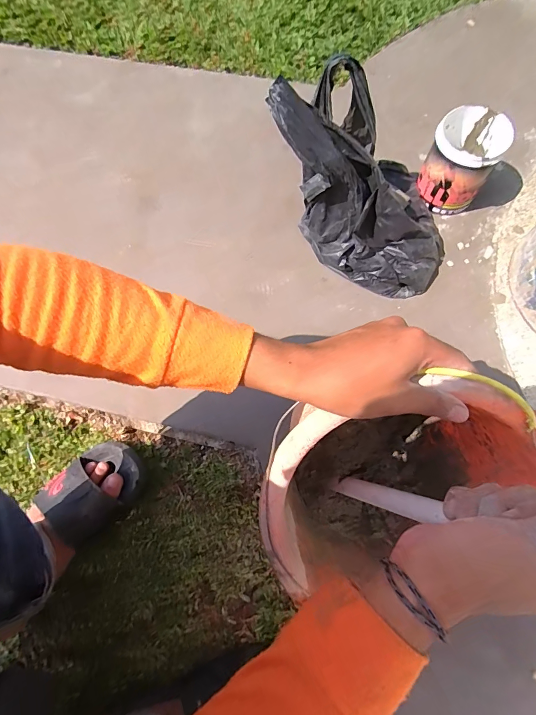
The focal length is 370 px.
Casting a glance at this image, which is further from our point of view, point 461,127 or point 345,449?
point 461,127

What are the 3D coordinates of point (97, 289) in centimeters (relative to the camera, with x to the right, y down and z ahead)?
(-11.3, -4.5, 24.3)

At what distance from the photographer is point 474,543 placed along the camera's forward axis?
213 millimetres

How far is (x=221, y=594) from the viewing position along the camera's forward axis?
53.5 cm

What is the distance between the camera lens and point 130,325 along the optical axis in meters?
0.245

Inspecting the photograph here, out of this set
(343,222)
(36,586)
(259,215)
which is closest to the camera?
(36,586)

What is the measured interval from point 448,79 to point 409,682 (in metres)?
1.038

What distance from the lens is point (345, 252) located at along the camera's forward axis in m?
0.609

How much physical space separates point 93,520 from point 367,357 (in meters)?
0.469

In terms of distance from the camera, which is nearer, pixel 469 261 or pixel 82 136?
pixel 469 261

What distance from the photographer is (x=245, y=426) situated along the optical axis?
0.576 meters

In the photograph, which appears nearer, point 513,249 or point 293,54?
point 513,249

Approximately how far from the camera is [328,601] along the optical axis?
0.260m

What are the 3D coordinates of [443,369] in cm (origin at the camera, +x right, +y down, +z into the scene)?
(13.6, 0.9, 28.5)

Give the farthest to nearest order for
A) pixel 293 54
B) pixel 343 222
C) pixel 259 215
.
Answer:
pixel 293 54
pixel 259 215
pixel 343 222

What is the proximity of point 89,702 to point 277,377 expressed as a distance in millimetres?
565

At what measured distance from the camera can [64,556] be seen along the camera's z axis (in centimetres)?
50.7

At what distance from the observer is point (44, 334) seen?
9.28 inches

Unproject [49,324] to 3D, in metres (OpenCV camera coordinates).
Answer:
(-0.139, -0.021, 0.234)

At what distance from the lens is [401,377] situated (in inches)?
10.31

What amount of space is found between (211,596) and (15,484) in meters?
0.352

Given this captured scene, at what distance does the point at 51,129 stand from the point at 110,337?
765 millimetres

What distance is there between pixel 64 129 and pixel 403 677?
98.3 cm
